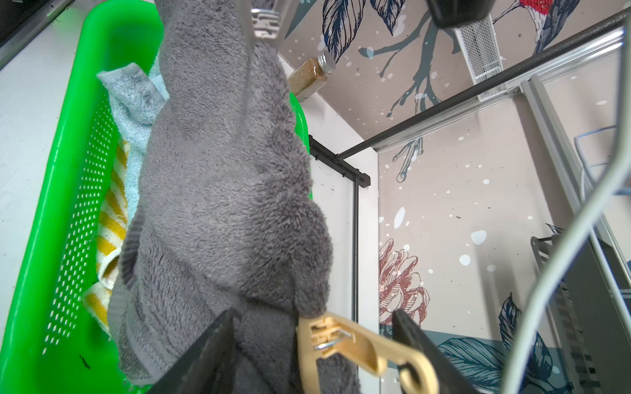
Operator: From this vantage point, how far off is the yellow-and-white striped towel at [109, 218]? A rough figure will do. Say it as you would aloud.
Robot: Nine inches.
Operator: Is the green perforated plastic basket at [68, 205] at less than 3 inches from the camera?
Robot: No.
Operator: The light blue towel at [133, 92] is how far from the camera? A rough figure will do. Say it as you would aloud.
Robot: Eight inches.
Operator: How much more distant from the viewpoint is the surface at [104, 63] than the dark grey terry towel at [222, 205]? A rough figure will do. Say it as you would aloud.
Robot: Four inches.
